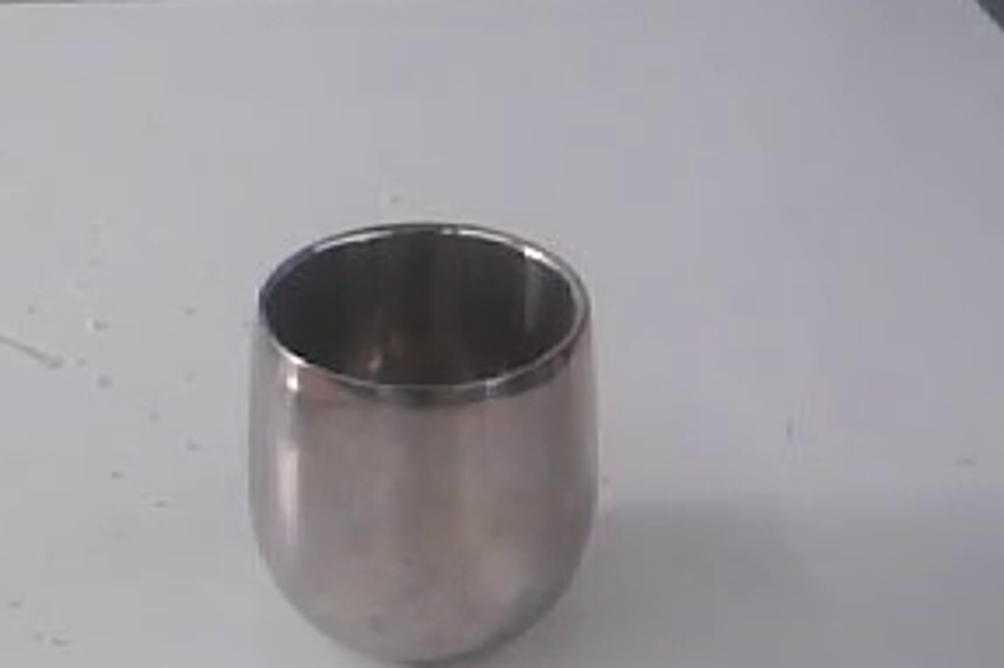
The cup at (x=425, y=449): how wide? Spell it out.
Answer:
Seven centimetres.
